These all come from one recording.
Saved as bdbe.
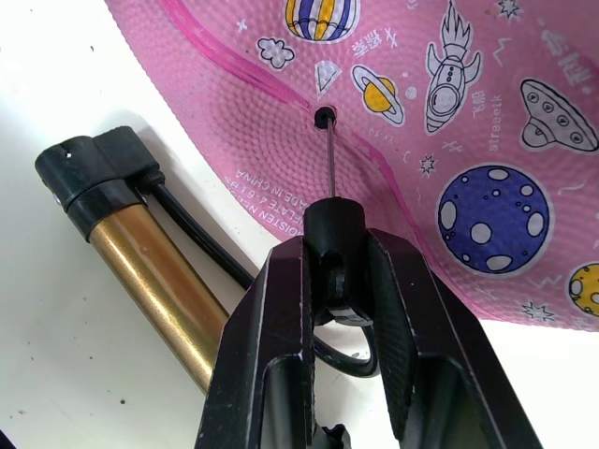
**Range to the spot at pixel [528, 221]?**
approx. 8.9 centimeters

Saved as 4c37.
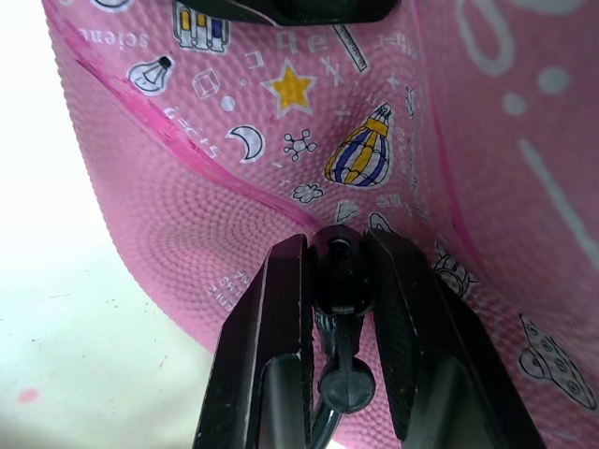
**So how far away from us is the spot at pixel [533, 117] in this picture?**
approx. 7.0 centimeters

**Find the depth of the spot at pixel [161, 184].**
approx. 8.1 centimeters

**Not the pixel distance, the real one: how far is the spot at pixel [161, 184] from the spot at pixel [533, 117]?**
approx. 7.8 centimeters

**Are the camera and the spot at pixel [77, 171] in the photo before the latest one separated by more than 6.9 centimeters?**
yes

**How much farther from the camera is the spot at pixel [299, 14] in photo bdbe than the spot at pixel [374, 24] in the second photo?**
3.9 centimeters

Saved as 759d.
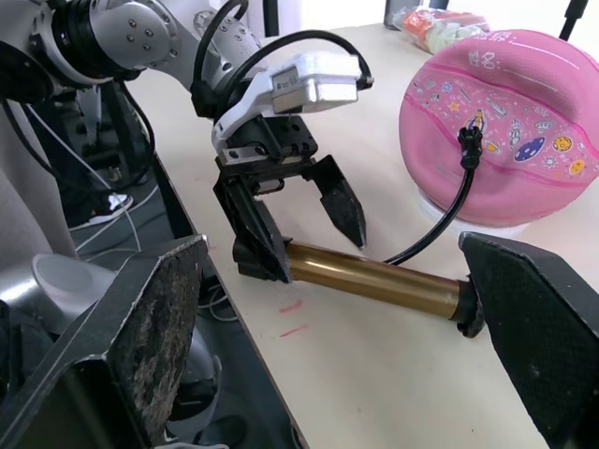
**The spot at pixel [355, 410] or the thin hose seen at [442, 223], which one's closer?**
the spot at pixel [355, 410]

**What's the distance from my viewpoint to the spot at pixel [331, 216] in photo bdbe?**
approx. 9.5 centimeters

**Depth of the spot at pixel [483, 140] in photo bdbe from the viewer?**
approx. 9.3 centimeters

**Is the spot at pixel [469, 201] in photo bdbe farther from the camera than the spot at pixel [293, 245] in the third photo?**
no

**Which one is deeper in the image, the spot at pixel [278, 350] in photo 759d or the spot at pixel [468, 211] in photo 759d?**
the spot at pixel [468, 211] in photo 759d

